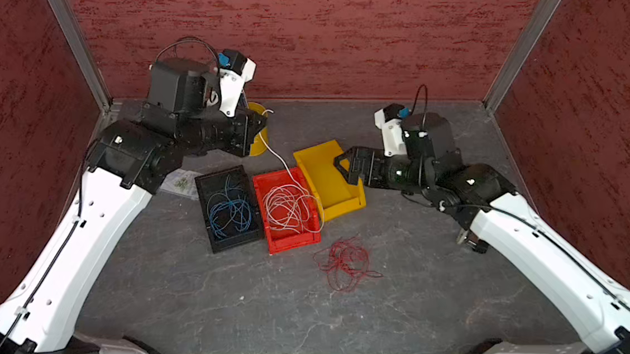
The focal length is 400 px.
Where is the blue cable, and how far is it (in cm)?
(235, 215), 95.0 cm
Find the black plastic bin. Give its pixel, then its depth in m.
(230, 202), 0.977 m
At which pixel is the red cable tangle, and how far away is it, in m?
(344, 263), 0.915 m
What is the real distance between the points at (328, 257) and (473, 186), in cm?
46.6
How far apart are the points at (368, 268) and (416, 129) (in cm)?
43.9
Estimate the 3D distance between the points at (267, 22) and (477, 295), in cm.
81.0
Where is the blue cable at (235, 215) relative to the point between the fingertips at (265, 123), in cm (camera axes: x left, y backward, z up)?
8.0, -27.5, -20.5
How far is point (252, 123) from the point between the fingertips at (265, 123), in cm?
10.2
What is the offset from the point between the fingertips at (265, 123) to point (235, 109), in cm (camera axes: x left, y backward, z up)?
3.8, 9.8, 1.7
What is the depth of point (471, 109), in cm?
122.5
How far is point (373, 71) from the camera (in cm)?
118.9
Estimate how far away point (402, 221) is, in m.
0.984
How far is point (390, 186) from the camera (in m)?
0.673
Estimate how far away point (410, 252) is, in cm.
93.3
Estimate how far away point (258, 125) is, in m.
0.665
